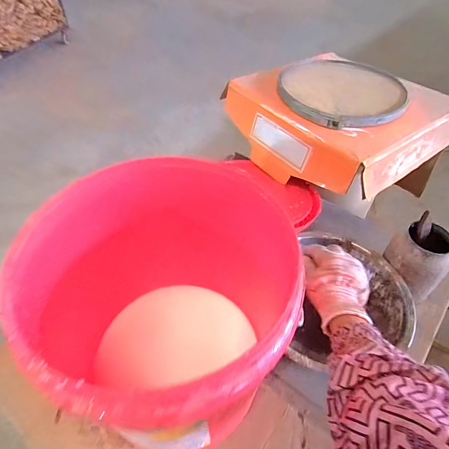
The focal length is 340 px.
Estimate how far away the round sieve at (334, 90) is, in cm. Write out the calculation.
Endpoints: (277, 92), (408, 97)
True size: about 32.2 cm
Size in the image = sqrt((408 - 277)^2 + (97 - 92)^2) = 131 px
Depth = focal length * true size / size in the image = 340 * 32.2 / 131 = 83.6 cm
